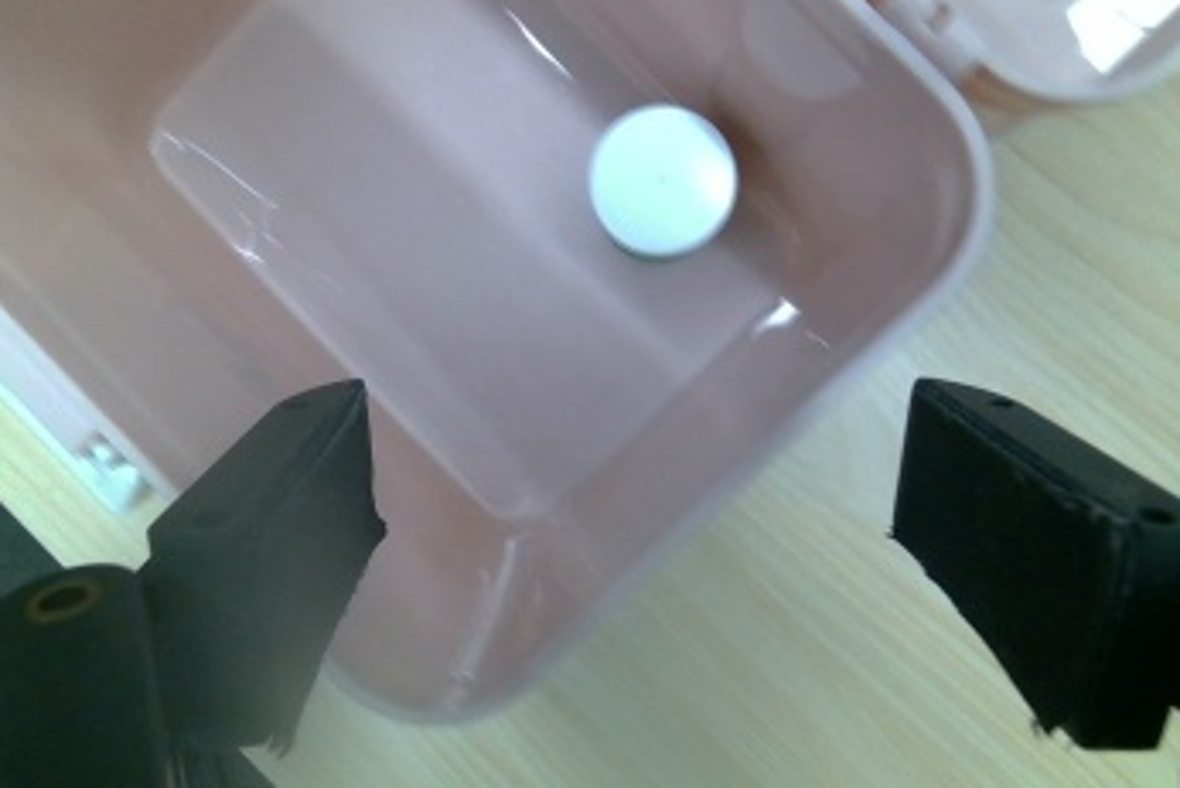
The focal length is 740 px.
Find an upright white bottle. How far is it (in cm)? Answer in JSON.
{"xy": [659, 175], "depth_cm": 20.2}
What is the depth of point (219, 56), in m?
0.264
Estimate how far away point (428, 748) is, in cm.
27.8
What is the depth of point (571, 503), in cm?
26.5
